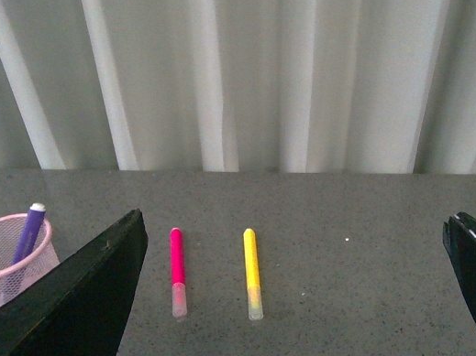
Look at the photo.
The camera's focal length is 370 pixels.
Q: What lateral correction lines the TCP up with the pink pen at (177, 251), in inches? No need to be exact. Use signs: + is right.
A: -5
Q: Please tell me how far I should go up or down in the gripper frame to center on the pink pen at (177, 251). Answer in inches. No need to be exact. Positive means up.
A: -11
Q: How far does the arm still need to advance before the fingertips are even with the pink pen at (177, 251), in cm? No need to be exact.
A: 26
